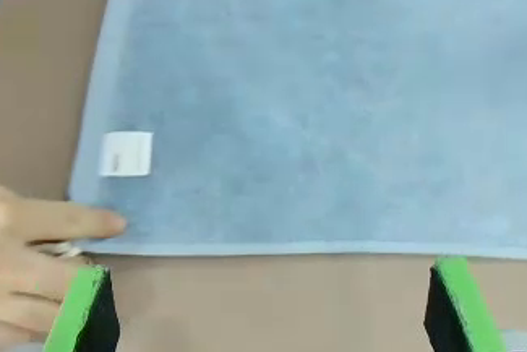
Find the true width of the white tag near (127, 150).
3.4 centimetres
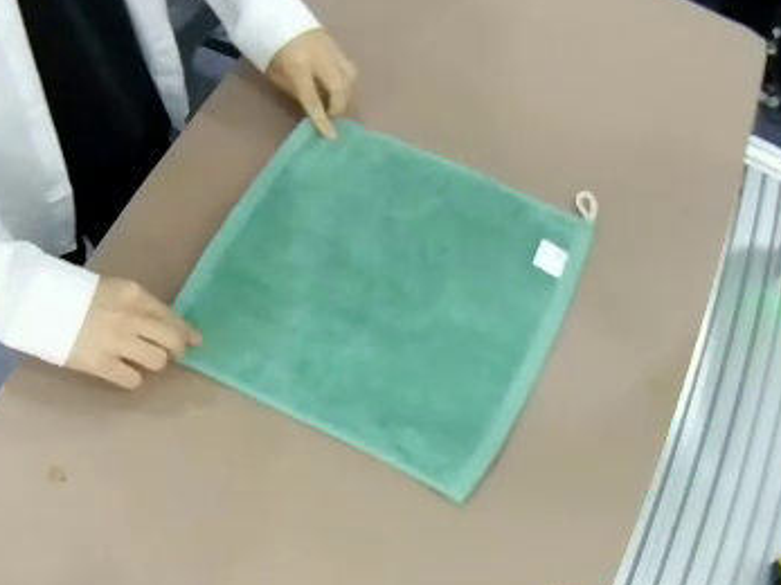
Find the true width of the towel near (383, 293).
34.8 centimetres
